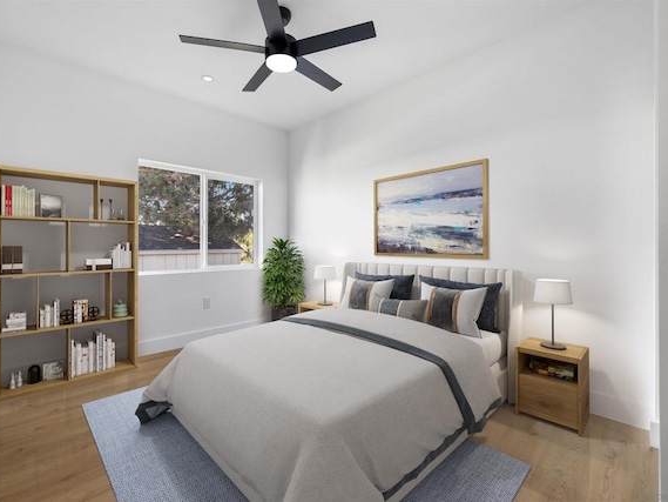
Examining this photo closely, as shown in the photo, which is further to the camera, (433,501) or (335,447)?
(433,501)

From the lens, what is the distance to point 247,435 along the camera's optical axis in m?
1.48

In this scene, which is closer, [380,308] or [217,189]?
[380,308]

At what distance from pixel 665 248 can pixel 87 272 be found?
3.86 m

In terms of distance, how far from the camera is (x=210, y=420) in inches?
67.3

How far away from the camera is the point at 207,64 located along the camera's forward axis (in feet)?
10.2

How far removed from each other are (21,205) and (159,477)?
8.27ft

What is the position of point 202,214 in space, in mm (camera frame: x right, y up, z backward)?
(-1730, 479, -4250)

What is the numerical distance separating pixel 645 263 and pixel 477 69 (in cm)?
207

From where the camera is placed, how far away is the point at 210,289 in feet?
13.8

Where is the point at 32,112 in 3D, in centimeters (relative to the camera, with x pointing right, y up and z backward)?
(-275, 126, -290)

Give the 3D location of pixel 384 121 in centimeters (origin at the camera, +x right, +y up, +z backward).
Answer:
(57, 148, -377)

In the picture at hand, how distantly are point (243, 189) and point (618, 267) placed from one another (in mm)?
4149

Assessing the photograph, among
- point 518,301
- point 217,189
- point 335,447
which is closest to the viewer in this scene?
point 335,447

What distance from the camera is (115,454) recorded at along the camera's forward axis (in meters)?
1.94

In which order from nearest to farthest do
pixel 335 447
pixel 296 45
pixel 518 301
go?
pixel 335 447 < pixel 296 45 < pixel 518 301

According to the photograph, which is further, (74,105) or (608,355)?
(74,105)

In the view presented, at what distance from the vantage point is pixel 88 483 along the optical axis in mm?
1712

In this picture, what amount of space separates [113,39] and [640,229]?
14.1 feet

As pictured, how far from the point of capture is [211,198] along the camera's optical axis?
171 inches

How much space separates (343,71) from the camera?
3302 mm

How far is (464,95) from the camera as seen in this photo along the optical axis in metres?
3.15

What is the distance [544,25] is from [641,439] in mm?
3072
